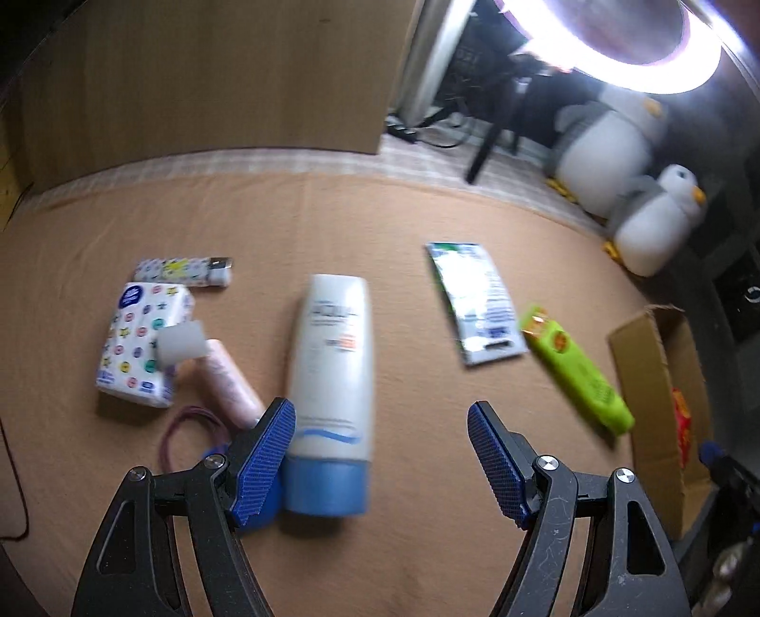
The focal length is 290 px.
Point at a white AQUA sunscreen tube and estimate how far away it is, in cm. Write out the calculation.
Location: (331, 388)
Endpoints: (288, 393), (373, 397)
Apparent span = sqrt((373 - 288)**2 + (397 - 393)**2) = 85 px
Actual span ~ 4.5 cm
Depth = focal length * actual span / apparent span = 290 * 4.5 / 85 = 15.4 cm
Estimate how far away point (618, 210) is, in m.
0.32
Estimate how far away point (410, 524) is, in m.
0.14
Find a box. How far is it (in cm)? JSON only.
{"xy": [148, 307], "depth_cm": 13.6}
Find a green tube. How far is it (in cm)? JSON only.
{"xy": [565, 360], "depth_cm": 21.1}
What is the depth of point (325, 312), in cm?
16.7
